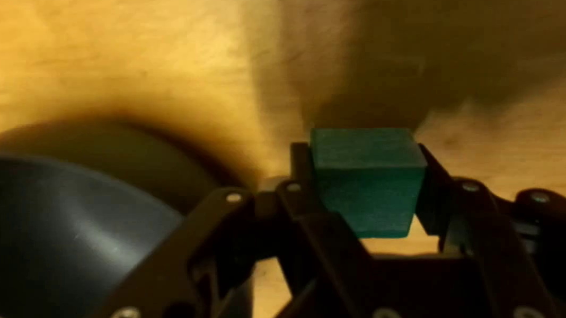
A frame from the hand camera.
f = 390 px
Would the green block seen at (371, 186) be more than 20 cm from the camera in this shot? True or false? False
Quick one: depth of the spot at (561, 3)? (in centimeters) 15.2 cm
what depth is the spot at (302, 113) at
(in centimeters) 19.9 cm
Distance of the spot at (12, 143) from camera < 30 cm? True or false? True
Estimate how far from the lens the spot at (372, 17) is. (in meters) 0.167 m
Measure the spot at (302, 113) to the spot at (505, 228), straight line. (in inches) 4.7 in
